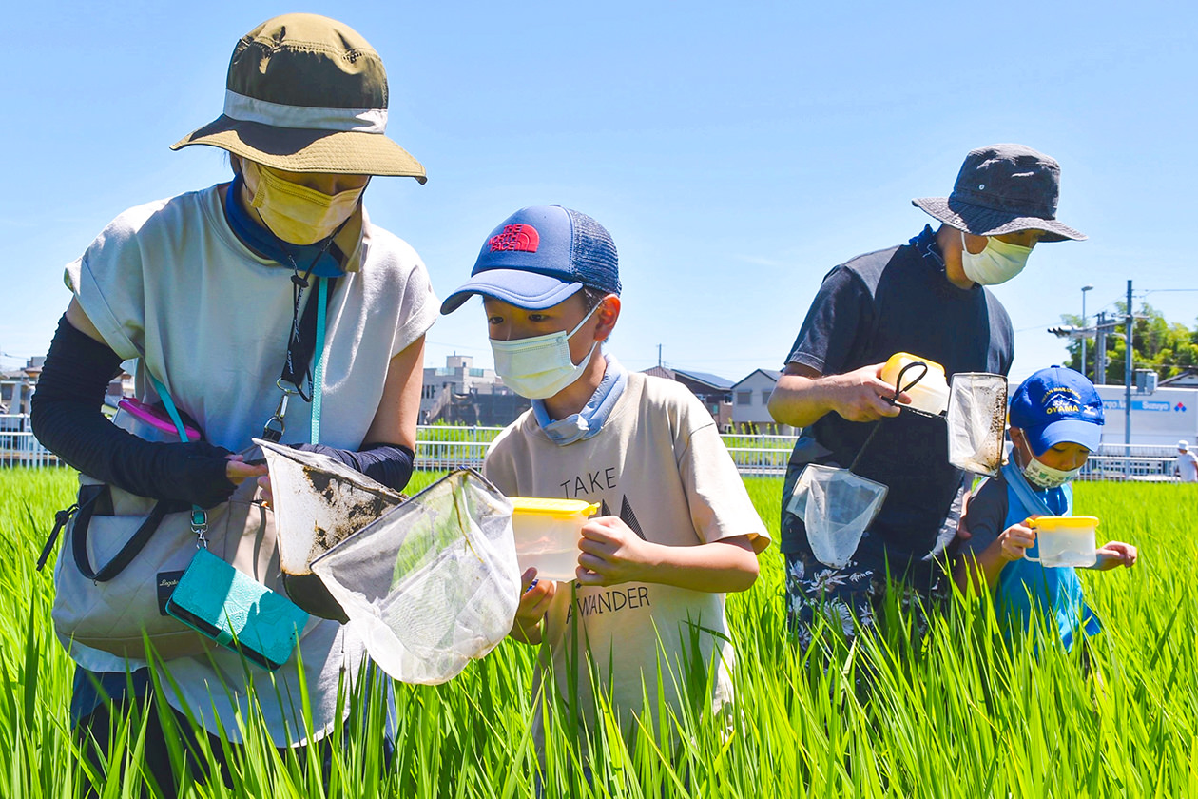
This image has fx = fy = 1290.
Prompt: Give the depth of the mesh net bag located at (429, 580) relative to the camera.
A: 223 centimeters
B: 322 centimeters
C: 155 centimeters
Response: C

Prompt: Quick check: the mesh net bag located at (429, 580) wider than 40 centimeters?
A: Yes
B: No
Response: B

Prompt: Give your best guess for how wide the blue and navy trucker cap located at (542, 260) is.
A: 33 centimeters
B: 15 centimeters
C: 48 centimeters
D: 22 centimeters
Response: B

